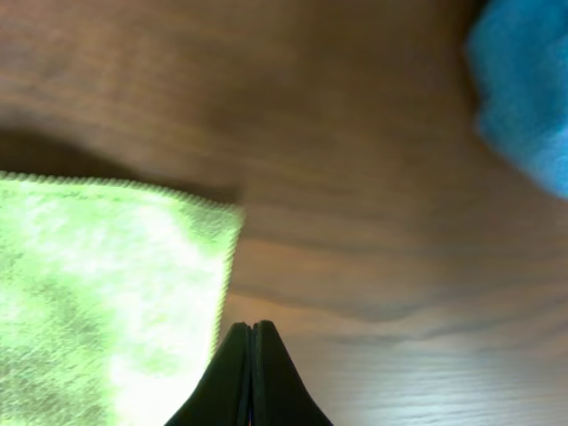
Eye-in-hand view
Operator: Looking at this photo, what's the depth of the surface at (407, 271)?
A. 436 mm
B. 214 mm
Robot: B
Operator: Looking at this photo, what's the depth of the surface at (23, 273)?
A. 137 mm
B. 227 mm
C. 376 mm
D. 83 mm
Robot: A
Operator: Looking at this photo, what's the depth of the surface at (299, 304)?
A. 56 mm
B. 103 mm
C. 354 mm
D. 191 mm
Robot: D
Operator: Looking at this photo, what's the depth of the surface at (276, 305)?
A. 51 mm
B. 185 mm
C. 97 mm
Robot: B
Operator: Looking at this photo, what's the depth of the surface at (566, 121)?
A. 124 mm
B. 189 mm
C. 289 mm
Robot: B
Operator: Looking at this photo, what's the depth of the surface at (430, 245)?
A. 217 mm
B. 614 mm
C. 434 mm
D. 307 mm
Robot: A
